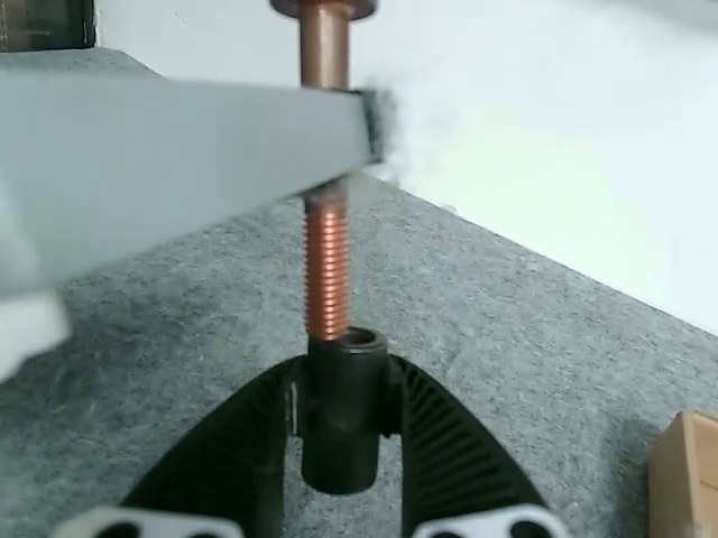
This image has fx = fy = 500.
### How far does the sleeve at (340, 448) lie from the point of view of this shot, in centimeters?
About 11.9 cm

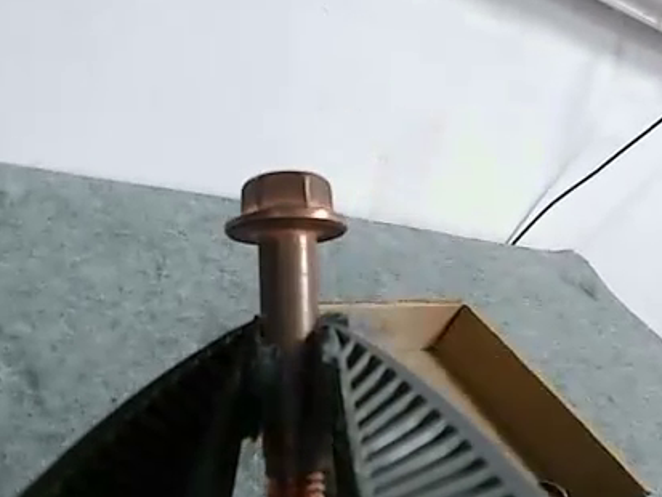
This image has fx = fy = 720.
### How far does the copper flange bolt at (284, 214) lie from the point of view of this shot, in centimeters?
About 11.5 cm

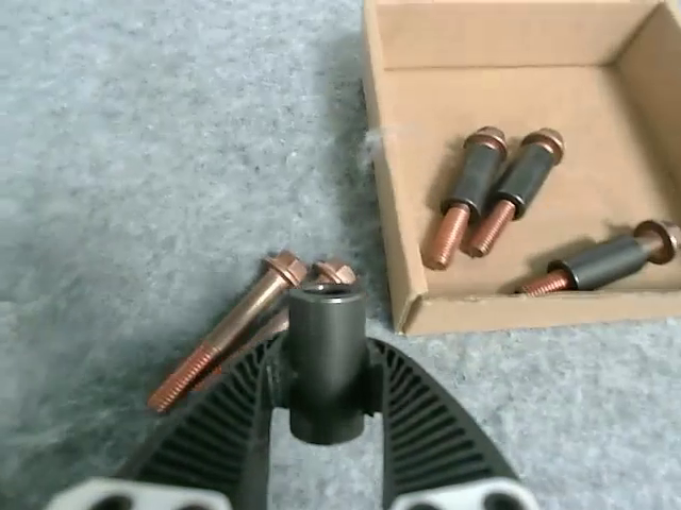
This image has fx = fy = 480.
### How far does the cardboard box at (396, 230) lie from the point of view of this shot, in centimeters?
About 16.7 cm

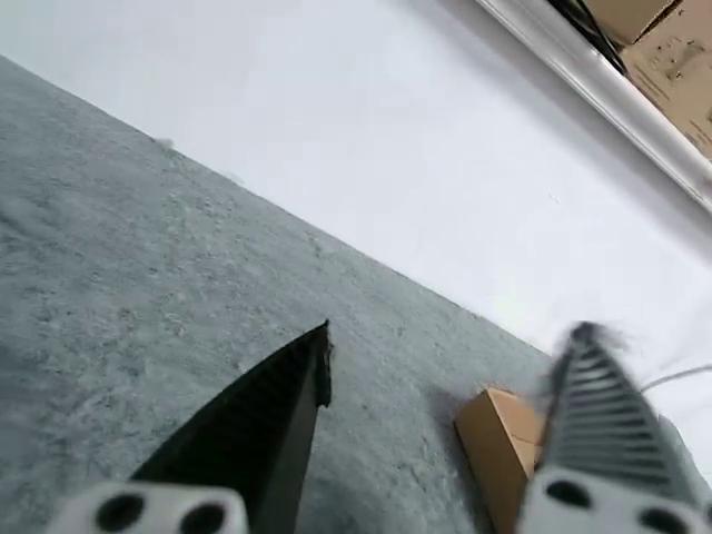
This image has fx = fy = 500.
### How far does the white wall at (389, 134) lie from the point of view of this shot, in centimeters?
About 45.2 cm

